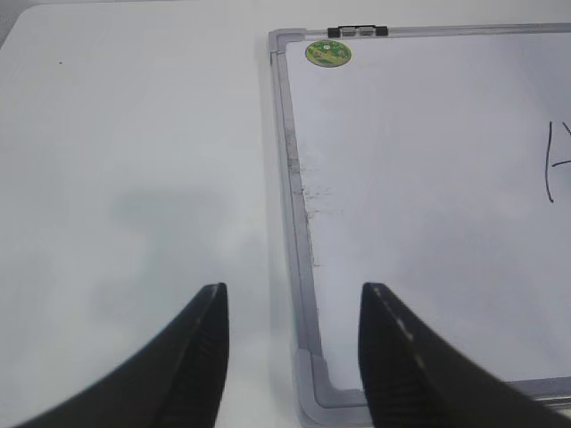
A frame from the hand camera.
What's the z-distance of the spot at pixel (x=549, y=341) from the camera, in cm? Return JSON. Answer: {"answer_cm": 29.8}
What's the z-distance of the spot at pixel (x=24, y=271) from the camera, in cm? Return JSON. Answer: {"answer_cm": 32.4}
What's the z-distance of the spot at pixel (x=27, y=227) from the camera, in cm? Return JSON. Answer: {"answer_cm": 34.6}
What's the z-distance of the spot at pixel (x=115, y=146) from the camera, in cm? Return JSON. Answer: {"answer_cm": 40.1}
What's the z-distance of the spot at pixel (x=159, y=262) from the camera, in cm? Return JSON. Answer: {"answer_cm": 33.2}
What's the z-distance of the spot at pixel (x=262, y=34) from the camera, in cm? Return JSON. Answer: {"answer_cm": 51.4}
